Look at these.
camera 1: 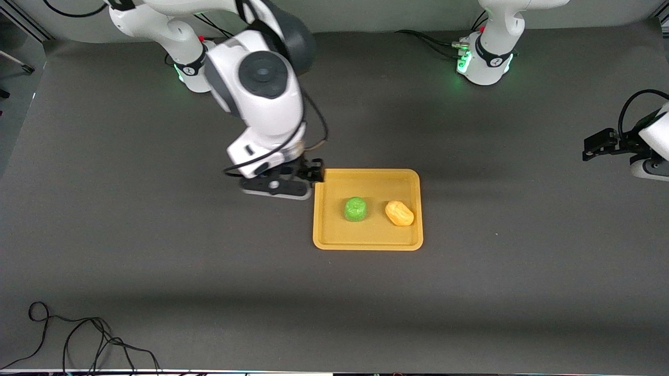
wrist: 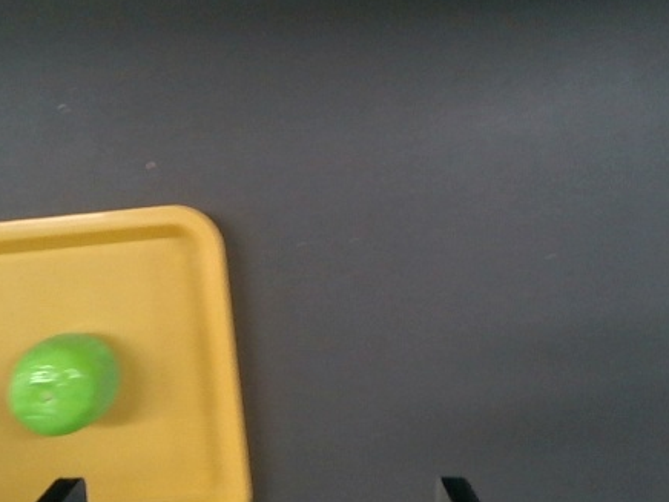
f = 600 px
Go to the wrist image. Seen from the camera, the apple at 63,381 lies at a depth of 0.417 metres.
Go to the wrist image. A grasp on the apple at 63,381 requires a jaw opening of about 0.076 metres.
